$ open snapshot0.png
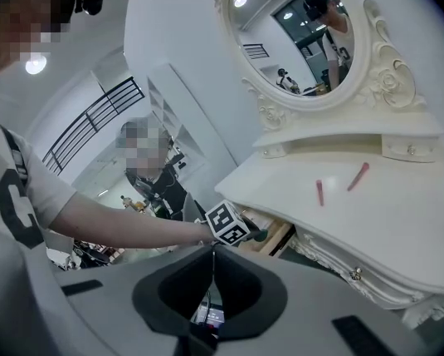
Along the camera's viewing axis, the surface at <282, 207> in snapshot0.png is three hundred thirty-two millimetres out.
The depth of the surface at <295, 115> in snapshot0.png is four hundred ninety-one millimetres.
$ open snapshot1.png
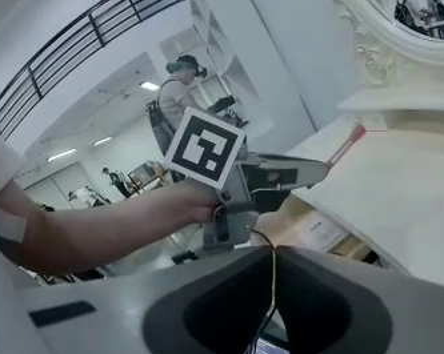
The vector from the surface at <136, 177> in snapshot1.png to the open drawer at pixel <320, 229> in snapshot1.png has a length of four thousand two hundred forty-eight millimetres.
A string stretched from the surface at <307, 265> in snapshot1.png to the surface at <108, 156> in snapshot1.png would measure four thousand eight hundred ninety-one millimetres.
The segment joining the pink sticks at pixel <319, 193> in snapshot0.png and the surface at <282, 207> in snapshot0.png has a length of one hundred nine millimetres.
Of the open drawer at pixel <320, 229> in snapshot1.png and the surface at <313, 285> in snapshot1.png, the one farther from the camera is the open drawer at pixel <320, 229> in snapshot1.png.
